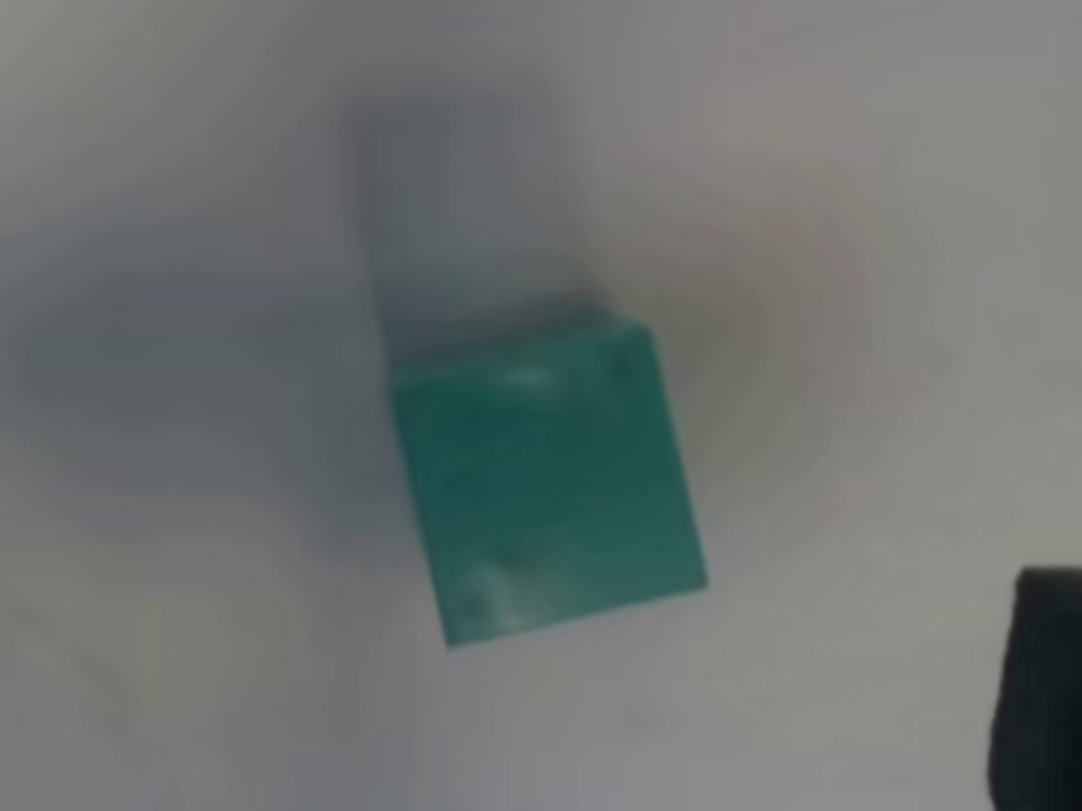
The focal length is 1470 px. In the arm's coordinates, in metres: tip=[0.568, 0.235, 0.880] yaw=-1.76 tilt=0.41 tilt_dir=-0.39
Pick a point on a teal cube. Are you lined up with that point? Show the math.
Teal cube: at (544, 471)
Spot straight below the gripper: (428, 454)
Gap right in the picture ≈ 0.018 m
Gap up in the picture ≈ -0.003 m
Picture right, in the arm's axes = (cos(yaw), sin(yaw)) = (cos(-1.76), sin(-1.76)) = (-0.188, -0.982)
Picture up, in the arm's axes = (-sin(yaw), cos(yaw)) = (0.982, -0.188)
Move = gap right × picture right + gap up × picture up = 0.018 × (-0.188, -0.982) + (-0.003) × (0.982, -0.188) = (-0.006, -0.017) m
Target = tip + move = (0.568, 0.235) + (-0.006, -0.017) = (0.562, 0.218) m
Distance to move = √((-0.006)² + (-0.017)²) = 0.018 m
Lined up (within 0.02 m)? 0.018 < 0.02, so yes
